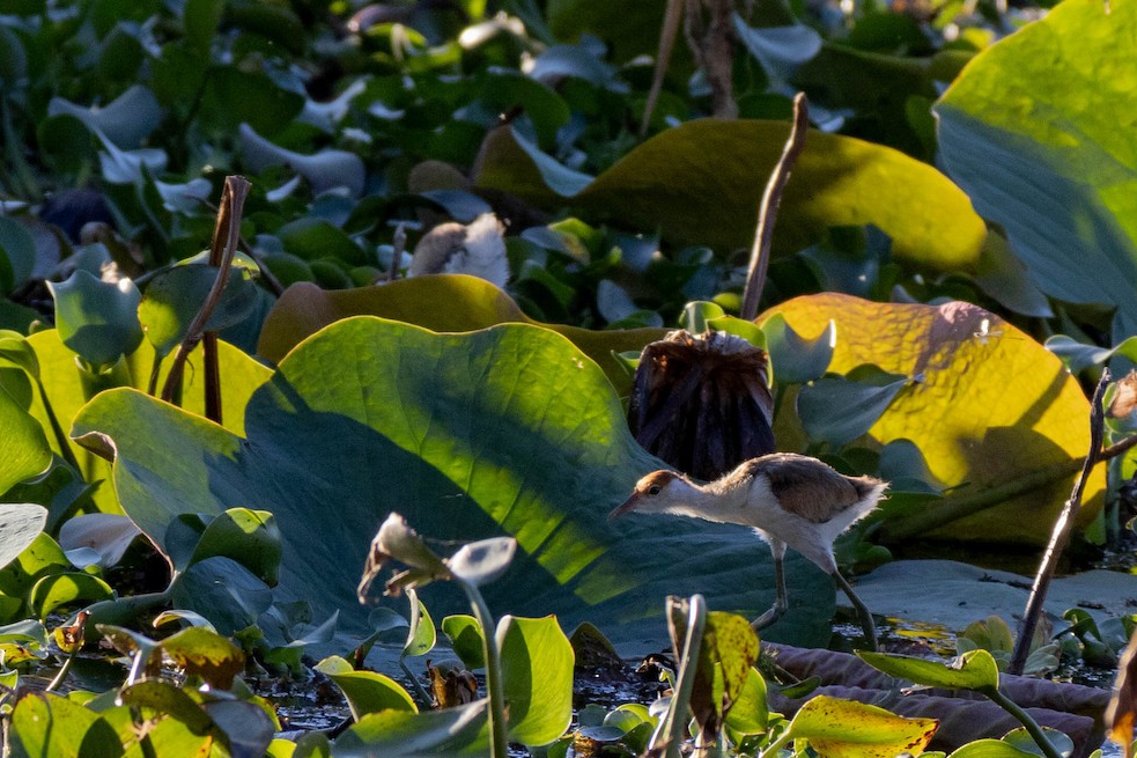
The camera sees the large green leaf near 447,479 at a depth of 5.6 feet.
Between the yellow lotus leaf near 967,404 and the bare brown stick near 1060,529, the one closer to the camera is the bare brown stick.
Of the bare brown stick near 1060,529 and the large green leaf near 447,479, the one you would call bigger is the large green leaf.
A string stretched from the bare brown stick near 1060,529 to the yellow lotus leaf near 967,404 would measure 1.8 feet.
